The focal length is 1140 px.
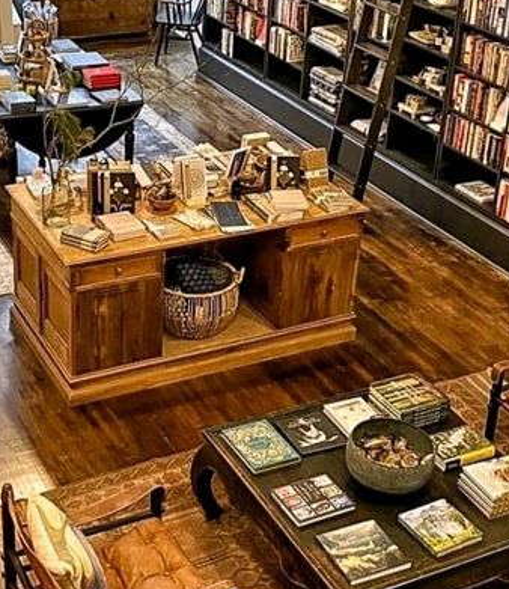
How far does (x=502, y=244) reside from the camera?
262 inches

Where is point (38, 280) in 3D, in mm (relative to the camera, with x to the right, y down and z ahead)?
(-1031, -65, 5401)

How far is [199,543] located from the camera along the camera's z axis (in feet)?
14.4

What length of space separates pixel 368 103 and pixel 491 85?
1.26 m

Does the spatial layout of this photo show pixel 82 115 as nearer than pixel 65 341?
No

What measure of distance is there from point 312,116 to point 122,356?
337cm

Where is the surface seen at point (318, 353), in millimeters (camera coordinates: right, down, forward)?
(319, 293, 5747)

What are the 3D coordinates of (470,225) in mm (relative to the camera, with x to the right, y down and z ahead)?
(1285, -415, 6856)

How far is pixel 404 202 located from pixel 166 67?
10.2 ft

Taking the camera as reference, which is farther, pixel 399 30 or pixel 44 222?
pixel 399 30

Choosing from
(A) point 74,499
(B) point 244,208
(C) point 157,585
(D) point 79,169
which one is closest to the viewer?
(C) point 157,585

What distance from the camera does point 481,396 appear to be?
17.9ft

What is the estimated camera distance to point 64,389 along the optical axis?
5.23 m

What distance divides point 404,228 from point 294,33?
1.96 meters

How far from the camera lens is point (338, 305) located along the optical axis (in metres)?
5.78

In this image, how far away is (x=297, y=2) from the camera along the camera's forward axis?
809 cm

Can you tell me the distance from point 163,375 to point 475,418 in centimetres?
145

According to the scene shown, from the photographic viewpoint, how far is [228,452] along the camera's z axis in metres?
4.19

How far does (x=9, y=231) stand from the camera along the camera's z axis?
22.1 ft

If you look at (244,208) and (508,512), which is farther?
(244,208)

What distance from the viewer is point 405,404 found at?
14.6 feet

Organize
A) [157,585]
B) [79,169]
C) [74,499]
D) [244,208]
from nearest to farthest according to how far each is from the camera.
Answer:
1. [157,585]
2. [74,499]
3. [244,208]
4. [79,169]

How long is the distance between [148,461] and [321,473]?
103cm
